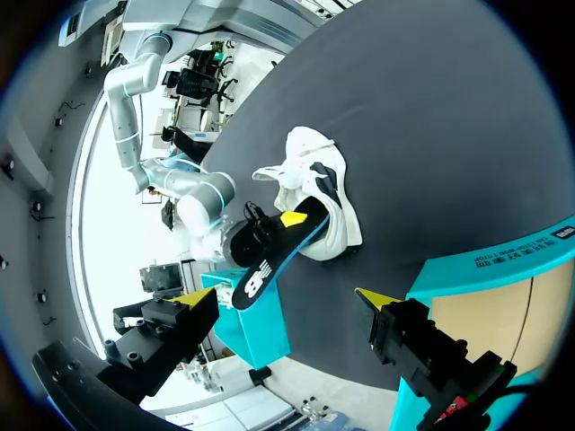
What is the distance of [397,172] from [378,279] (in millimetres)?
195

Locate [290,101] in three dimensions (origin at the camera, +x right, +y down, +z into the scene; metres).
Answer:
(0.014, -0.330, 0.457)

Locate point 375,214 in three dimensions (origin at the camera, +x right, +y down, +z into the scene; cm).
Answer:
(16.1, -1.1, 31.4)

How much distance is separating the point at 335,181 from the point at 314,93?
248 millimetres

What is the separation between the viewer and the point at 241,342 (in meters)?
0.615

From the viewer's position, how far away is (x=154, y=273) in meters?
2.144

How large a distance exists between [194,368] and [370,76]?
3.886m

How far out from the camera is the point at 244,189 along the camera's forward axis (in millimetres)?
661

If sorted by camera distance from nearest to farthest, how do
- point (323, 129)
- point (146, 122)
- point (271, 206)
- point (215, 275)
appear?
point (323, 129) → point (271, 206) → point (215, 275) → point (146, 122)

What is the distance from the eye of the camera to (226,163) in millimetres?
781

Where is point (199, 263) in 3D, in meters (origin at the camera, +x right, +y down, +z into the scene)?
(-1.494, 0.757, 3.013)

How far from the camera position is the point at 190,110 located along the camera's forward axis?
3369 millimetres

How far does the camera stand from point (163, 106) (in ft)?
9.693

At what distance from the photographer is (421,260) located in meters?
0.247

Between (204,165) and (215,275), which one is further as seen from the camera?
(204,165)

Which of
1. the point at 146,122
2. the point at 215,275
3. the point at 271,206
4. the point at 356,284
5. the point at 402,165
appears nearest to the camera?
the point at 402,165

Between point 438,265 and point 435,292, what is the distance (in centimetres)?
9.3

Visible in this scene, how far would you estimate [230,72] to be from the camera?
2.625m

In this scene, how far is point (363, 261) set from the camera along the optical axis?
1.097ft

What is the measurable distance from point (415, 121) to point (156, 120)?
4299 mm

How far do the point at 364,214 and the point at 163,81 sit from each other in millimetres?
4794

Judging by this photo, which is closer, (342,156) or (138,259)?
(342,156)

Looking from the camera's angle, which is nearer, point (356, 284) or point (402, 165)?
point (402, 165)
